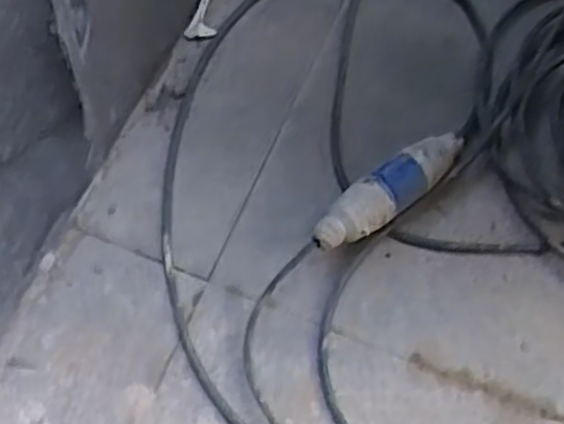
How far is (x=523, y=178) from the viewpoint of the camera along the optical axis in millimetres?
781

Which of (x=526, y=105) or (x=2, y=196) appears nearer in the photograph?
(x=2, y=196)

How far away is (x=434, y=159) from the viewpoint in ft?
2.491

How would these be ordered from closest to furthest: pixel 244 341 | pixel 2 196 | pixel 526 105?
pixel 2 196
pixel 244 341
pixel 526 105

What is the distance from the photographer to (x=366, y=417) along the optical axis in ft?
2.260

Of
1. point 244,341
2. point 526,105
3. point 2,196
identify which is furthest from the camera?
point 526,105

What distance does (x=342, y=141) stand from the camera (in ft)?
2.638

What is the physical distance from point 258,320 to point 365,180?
6.47 inches

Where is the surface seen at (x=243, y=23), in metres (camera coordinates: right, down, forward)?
(-0.041, -0.202, 0.861)

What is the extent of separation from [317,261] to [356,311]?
0.059 metres

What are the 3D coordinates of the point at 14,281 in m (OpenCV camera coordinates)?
(-0.233, 0.060, 0.692)

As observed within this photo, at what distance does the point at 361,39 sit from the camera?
0.860m

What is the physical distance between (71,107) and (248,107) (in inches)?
7.92

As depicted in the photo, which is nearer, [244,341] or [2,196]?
[2,196]

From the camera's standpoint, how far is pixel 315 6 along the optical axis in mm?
873

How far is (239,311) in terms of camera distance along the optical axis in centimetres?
72.2

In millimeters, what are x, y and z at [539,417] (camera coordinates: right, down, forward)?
(232, 185, 696)

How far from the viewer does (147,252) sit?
2.460 ft

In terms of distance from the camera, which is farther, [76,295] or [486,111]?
[486,111]

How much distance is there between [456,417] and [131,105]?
1.436 feet

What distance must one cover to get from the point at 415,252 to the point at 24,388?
14.87 inches

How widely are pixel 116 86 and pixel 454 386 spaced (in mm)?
420

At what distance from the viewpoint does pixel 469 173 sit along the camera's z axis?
0.779 m
